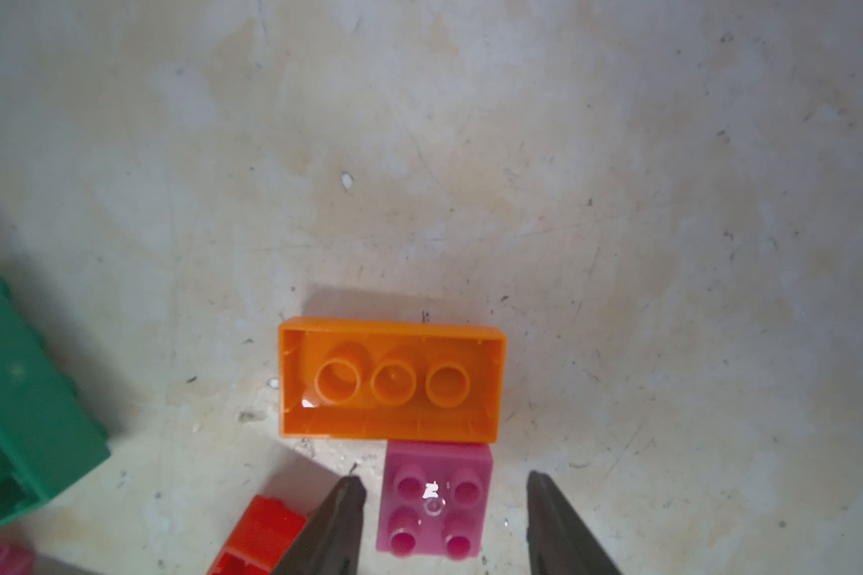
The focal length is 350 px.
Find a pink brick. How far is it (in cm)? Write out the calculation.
Position in the image: (438, 475)
Endpoints: (382, 494), (485, 504)
Span in pixels = √((485 − 382)² + (504 − 494)²) = 103 px
True span ≈ 3.0 cm
Depth = focal length × true span ÷ span in pixels = 350 × 3.0 ÷ 103 = 10.2 cm
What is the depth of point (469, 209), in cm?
10.7
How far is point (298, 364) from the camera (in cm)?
10.0
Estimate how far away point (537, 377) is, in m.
0.117
